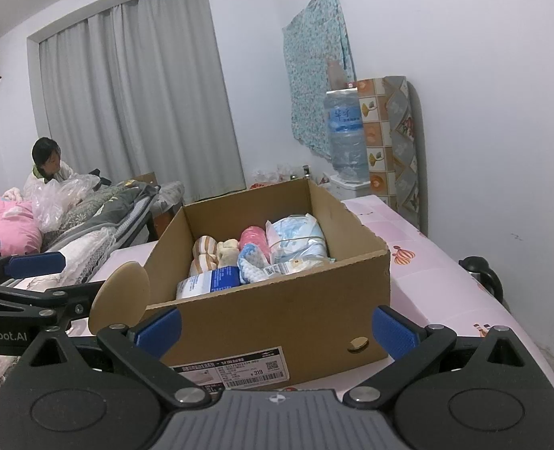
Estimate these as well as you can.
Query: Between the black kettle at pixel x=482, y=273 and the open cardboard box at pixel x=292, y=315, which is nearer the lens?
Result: The open cardboard box is closest.
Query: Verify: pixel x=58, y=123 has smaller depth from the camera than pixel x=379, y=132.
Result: Nope.
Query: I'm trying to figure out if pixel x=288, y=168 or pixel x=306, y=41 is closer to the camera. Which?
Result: I'd say pixel x=306, y=41.
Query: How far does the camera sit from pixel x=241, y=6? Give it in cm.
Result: Its depth is about 231 cm.
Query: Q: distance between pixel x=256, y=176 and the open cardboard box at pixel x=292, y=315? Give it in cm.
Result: Straight line: 278 cm.
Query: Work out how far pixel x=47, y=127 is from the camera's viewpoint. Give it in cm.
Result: Pixel x=47, y=127 sits about 244 cm away.
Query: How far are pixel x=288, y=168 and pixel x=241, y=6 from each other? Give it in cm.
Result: About 172 cm, straight-line.
